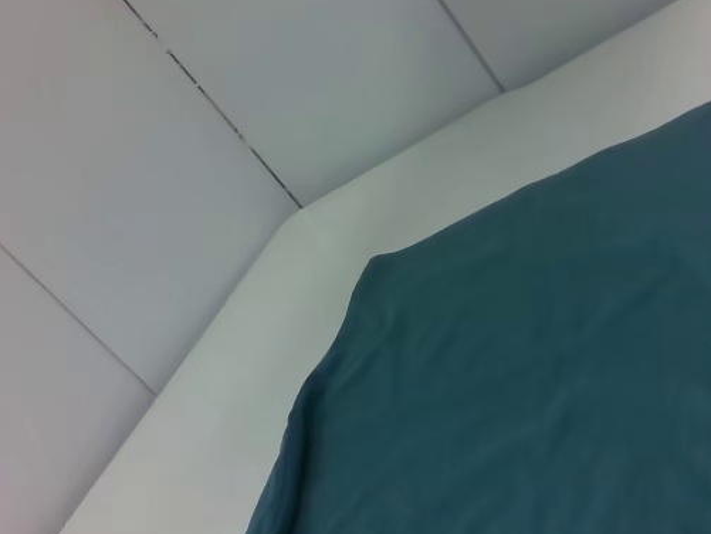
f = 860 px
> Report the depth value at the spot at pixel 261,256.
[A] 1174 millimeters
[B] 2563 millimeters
[A] 1174 millimeters
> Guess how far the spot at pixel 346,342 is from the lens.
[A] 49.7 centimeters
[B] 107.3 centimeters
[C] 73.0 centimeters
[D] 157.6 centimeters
[C] 73.0 centimeters
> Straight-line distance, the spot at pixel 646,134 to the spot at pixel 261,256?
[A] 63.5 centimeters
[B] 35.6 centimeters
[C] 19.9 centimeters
[A] 63.5 centimeters
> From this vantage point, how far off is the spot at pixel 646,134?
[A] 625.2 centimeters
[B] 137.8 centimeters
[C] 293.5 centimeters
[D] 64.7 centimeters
[D] 64.7 centimeters
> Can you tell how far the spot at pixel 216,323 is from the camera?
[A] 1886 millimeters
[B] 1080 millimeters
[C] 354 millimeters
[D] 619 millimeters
[B] 1080 millimeters
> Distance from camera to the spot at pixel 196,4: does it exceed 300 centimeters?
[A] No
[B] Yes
[A] No
